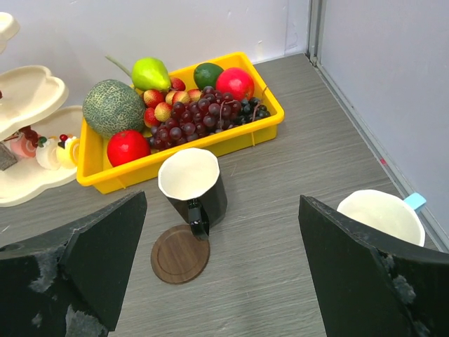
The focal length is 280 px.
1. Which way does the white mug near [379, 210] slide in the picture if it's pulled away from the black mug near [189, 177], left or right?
right
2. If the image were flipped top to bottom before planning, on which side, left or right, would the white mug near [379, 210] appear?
right
